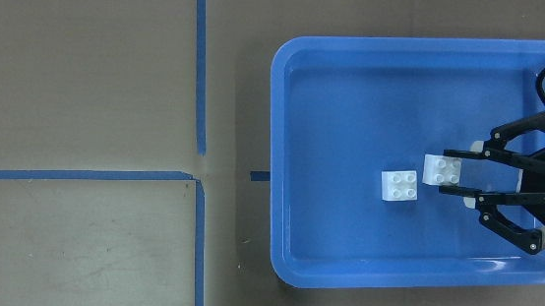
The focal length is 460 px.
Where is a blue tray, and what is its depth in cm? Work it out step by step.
Pixel: (362, 106)
Edge pixels: (407, 38), (407, 285)
Size in the image = 285 - 38 = 247 px
True size ~ 25.7 cm
Distance = focal length * true size / size in the image = 460 * 25.7 / 247 = 47.9 cm
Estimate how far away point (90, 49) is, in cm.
48.3
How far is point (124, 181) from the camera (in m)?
0.501
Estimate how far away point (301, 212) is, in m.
0.514
